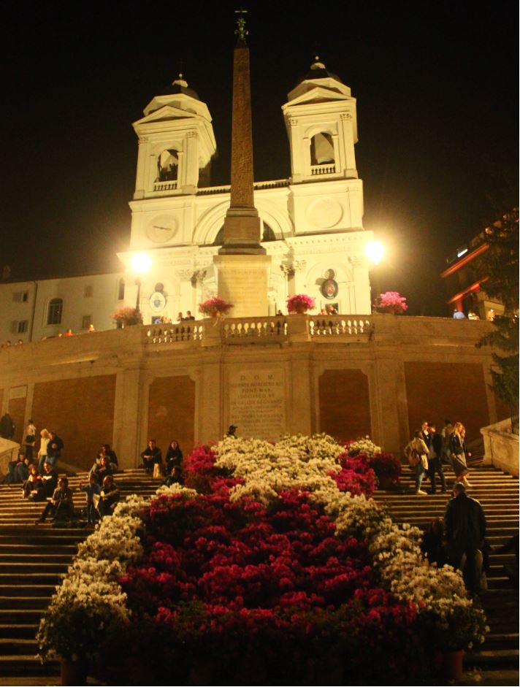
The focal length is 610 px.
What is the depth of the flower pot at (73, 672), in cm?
677.7
